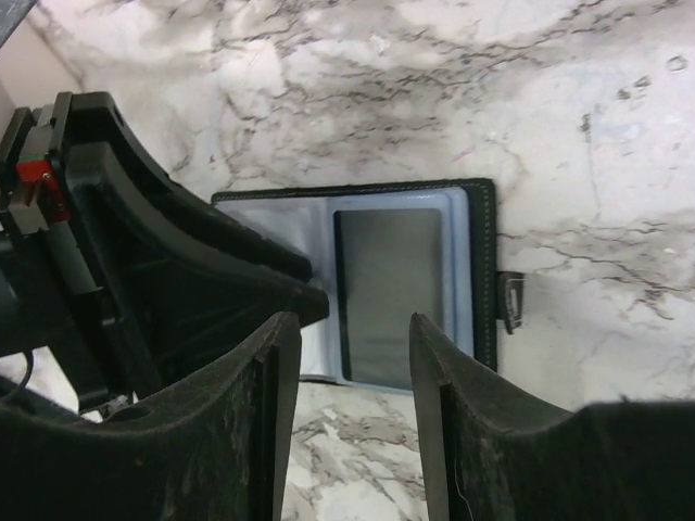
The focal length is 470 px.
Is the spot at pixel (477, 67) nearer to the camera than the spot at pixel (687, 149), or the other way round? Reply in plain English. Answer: When the spot at pixel (687, 149) and the spot at pixel (477, 67) are compared by distance to the camera, the closer is the spot at pixel (687, 149).
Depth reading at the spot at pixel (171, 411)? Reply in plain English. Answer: The distance from the camera to the spot at pixel (171, 411) is 7 centimetres.
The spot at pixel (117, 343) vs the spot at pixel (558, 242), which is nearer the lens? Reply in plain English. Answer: Measured from the camera, the closer of the spot at pixel (117, 343) and the spot at pixel (558, 242) is the spot at pixel (117, 343).
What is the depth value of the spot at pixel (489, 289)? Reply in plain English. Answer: The spot at pixel (489, 289) appears at a camera distance of 20 centimetres.
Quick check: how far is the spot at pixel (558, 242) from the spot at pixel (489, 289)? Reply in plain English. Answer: The 3D distance between the spot at pixel (558, 242) and the spot at pixel (489, 289) comes to 3 centimetres.
